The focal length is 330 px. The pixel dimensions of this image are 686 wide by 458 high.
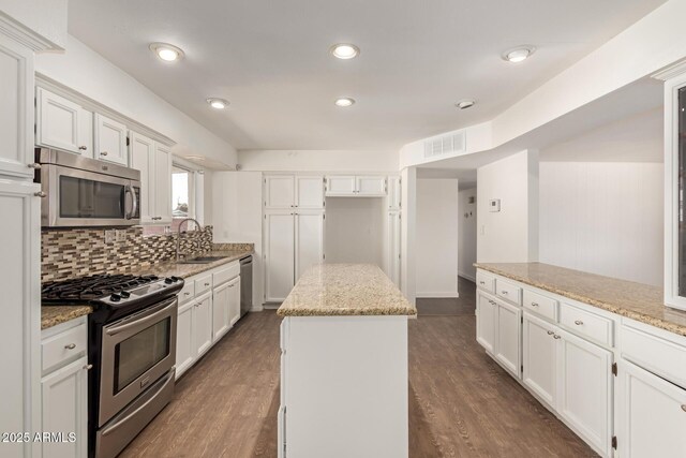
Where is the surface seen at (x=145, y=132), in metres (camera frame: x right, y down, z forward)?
(-1.60, -0.78, 2.63)

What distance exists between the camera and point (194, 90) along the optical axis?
8.85ft

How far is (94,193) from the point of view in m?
2.04

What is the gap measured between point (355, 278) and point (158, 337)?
4.61ft

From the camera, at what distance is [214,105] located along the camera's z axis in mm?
3029

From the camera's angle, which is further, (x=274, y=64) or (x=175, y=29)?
(x=274, y=64)

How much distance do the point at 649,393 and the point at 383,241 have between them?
382 centimetres

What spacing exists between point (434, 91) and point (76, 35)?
8.04 feet

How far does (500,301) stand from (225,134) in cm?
356

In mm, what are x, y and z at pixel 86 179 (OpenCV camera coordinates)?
(-1542, -296, 1957)

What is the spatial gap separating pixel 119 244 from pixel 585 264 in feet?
19.7

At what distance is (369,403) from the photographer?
1.58 m

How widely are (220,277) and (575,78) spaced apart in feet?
11.5

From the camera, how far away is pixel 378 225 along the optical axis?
5.61m

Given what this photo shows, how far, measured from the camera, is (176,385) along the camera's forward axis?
2664mm

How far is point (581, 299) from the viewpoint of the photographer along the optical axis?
1.84 meters

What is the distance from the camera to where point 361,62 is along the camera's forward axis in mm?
2225

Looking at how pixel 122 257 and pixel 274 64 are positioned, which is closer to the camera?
pixel 274 64

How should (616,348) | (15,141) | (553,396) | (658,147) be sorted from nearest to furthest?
(15,141), (616,348), (553,396), (658,147)

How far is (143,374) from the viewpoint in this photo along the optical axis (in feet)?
6.68

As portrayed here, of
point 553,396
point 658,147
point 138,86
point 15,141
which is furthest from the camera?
point 658,147

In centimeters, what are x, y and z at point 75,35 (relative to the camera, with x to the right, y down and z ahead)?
(-157, -113, 191)
